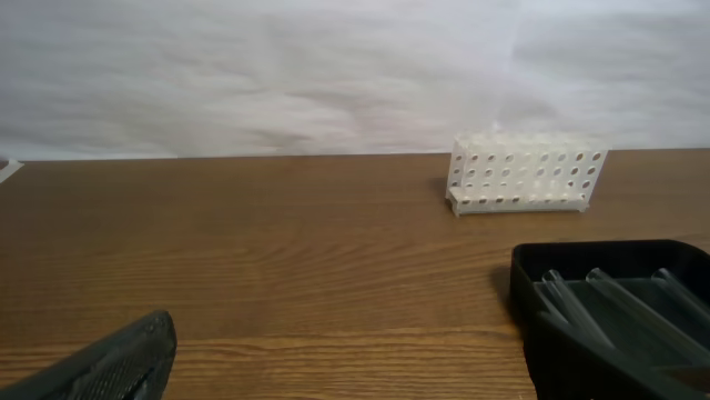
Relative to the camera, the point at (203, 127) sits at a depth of 59.9 cm.
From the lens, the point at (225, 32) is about 52.6 cm away.
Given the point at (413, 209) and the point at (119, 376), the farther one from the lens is the point at (413, 209).
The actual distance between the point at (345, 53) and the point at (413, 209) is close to 26.1 cm.
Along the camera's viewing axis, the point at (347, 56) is 55.0 cm out.
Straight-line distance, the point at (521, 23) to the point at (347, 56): 27.0 cm.
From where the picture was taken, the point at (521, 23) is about 54.3 cm away.
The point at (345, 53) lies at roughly 54.8 cm from the camera.
